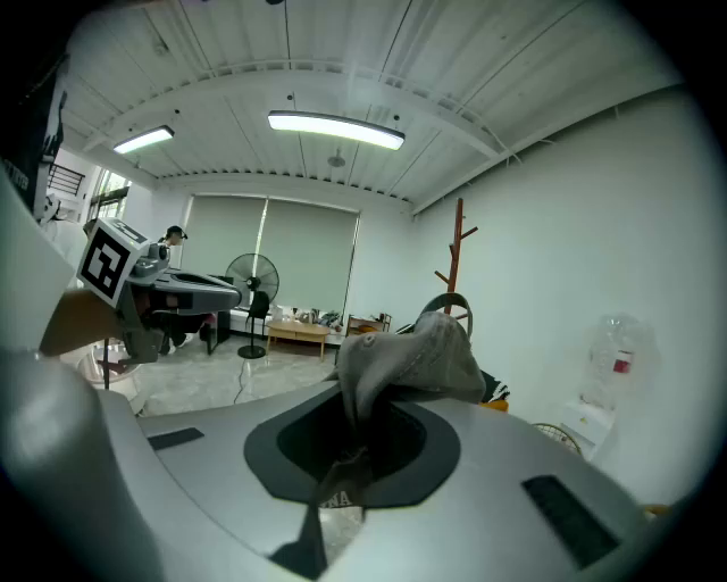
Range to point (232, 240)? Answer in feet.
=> 8.4ft
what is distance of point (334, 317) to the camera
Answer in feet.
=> 9.7ft
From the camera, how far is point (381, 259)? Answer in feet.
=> 9.9ft
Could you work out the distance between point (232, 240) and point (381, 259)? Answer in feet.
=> 8.9ft
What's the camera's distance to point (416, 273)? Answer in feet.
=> 9.4ft
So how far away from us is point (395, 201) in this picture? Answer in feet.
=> 9.4ft
